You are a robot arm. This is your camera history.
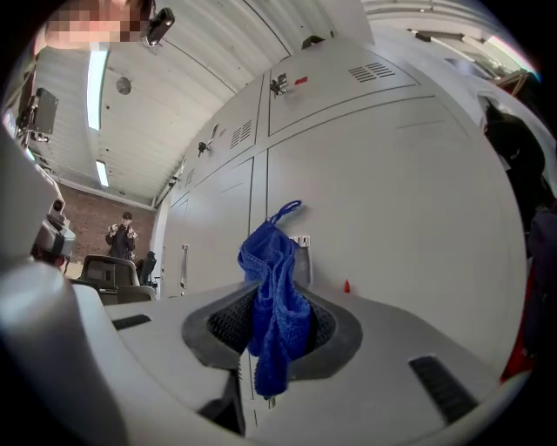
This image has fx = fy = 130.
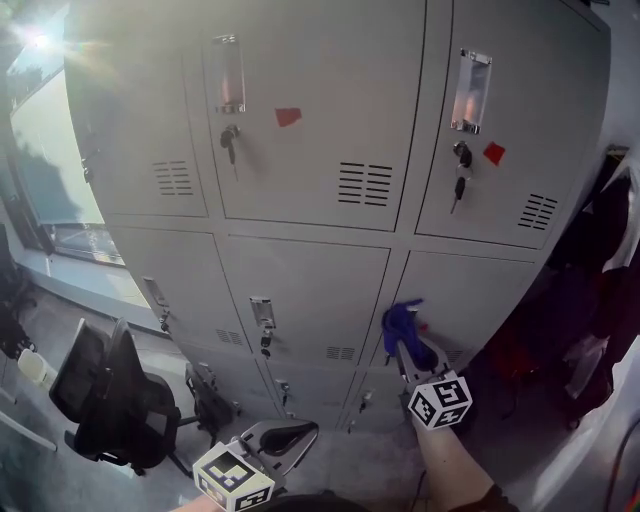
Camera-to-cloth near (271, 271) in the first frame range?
9.9 cm
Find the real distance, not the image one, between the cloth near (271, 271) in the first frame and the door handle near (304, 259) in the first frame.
4.4 cm
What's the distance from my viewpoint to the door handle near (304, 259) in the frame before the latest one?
13.0 cm
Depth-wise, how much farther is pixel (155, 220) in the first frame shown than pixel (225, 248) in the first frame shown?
305.3 cm
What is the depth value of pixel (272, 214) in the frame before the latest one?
16.5 cm
